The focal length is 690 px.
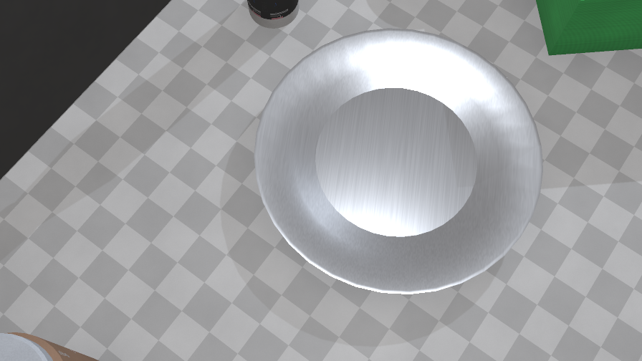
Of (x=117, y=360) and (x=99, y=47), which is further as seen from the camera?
(x=99, y=47)

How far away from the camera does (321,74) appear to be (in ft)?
2.062

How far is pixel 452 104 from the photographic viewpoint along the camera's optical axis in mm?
628

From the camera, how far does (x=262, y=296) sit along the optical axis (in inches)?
22.47

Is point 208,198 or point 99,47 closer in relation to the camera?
point 208,198

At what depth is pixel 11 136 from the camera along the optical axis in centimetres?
101.3

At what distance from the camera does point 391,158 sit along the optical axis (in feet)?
2.002

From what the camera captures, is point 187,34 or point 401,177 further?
point 187,34

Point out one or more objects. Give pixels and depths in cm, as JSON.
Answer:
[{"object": "plate", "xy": [398, 161], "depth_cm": 60.9}]

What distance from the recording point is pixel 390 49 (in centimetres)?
63.7

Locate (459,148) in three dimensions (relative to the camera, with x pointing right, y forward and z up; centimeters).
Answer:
(12.3, 61.4, 2.8)

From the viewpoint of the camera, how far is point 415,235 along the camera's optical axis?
0.585 m

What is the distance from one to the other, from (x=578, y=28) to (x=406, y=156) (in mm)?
190

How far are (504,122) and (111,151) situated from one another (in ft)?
1.151

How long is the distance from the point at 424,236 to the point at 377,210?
0.149 ft

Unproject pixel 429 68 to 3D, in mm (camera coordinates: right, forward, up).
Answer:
(100, 635, 103)

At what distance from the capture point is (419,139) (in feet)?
2.024

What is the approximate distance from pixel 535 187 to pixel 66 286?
1.316 feet
